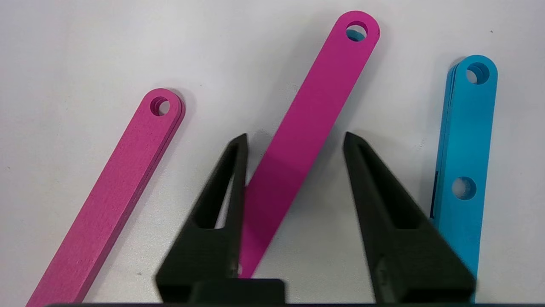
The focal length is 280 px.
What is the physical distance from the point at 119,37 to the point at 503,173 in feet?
0.64

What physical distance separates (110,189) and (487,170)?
6.44 inches

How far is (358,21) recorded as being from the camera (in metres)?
0.12

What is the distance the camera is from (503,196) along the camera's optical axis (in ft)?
0.41

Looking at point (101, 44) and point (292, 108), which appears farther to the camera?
point (101, 44)

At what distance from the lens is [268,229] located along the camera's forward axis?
114 millimetres

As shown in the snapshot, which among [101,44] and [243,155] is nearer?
[243,155]

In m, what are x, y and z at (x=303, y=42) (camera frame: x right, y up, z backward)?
(0.014, 0.055, -0.133)

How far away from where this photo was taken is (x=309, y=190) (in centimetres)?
12.7

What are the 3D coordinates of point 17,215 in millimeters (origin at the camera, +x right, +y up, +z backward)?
(-122, -27, -130)

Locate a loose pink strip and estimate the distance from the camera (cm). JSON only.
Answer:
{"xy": [311, 123], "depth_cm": 11.5}

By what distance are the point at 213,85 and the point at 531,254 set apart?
0.16 m

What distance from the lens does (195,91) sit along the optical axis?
0.13 metres

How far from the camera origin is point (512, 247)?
0.12 meters

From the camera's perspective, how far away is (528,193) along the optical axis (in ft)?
0.40

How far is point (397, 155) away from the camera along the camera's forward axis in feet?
0.42

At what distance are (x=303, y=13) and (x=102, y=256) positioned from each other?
146 millimetres

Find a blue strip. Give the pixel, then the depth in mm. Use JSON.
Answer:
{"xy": [466, 149], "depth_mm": 119}
